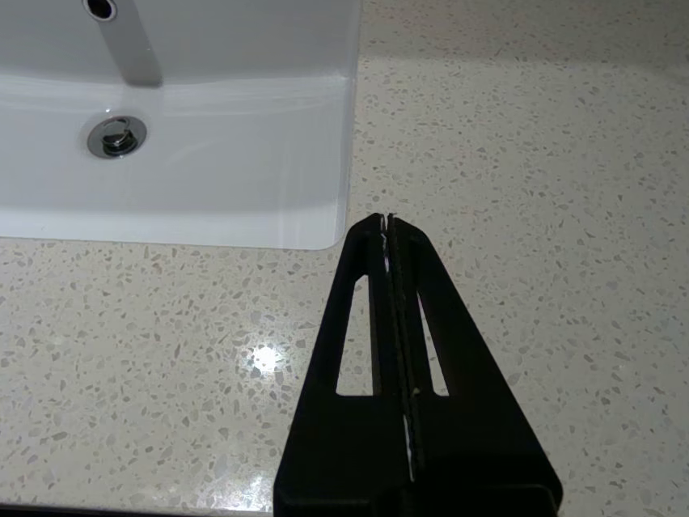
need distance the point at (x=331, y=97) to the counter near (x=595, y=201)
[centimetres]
22.4
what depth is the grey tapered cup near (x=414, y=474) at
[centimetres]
no grey tapered cup visible
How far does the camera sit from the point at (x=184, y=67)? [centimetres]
44.7
